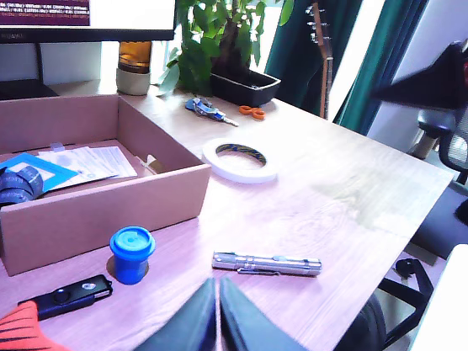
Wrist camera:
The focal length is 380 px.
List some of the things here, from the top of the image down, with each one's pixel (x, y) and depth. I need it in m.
potted green plant: [220, 38]; 0.758 m
blue keychain: [203, 107]; 0.692 m
orange scissors: [257, 114]; 0.745 m
white tape roll: [268, 172]; 0.539 m
blue plastic container: [131, 247]; 0.314 m
silver metal flashlight: [274, 265]; 0.372 m
black usb flash drive: [84, 293]; 0.305 m

